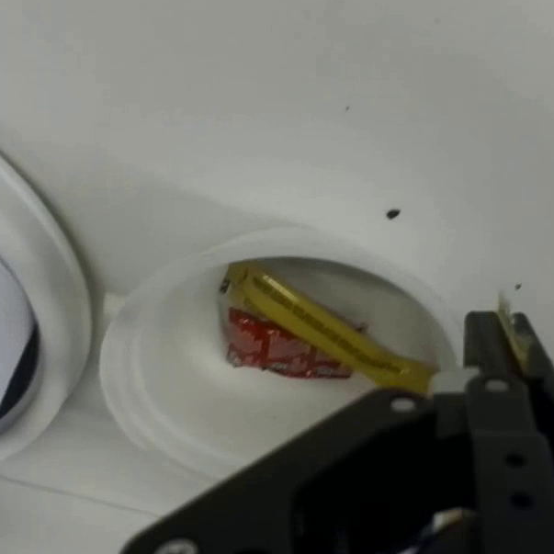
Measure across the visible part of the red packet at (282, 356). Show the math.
True size ≈ 5.8 cm
Edge pixels: (224, 331), (333, 378)
Size in pixels = √((333 - 224)² + (378 - 331)²) = 119 px
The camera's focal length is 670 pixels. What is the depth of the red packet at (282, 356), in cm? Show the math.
Distance from the camera = focal length · true size / size in pixels = 670 · 5.8 / 119 = 32.7 cm
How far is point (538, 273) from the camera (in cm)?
32.6
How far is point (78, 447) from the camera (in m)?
0.38
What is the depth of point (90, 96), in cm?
26.0
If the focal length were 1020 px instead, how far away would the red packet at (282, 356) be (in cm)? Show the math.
Distance from the camera = focal length · true size / size in pixels = 1020 · 5.8 / 119 = 49.7 cm
